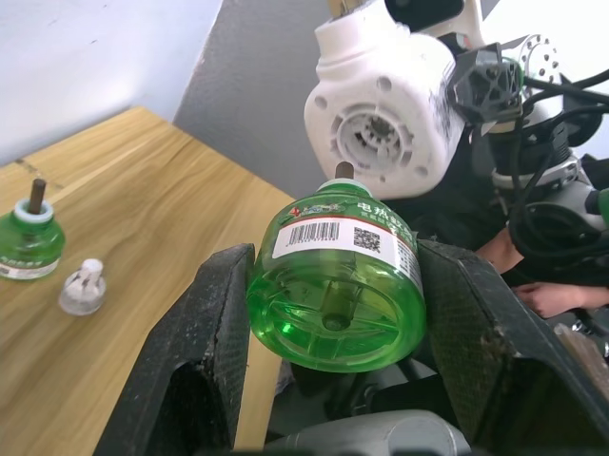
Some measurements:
is the bottle at (335, 288) further away than 10cm from cam
nope
I need the depth offset of the spot at pixel (565, 131) relative to the spot at pixel (431, 293), please.
18cm
Tell me the distance between the camera and the spot at pixel (356, 95).
13cm
What's the distance from my viewpoint to the spot at pixel (205, 36)?
68cm
Looking at this photo, is the spot at pixel (193, 382) or the spot at pixel (73, 212) farther from where the picture was taken?
the spot at pixel (73, 212)
If I'm looking through this camera, how far away is the spot at pixel (83, 300)?
27cm
What distance is there between the spot at pixel (205, 36) and the bottle at (335, 288)?
72cm
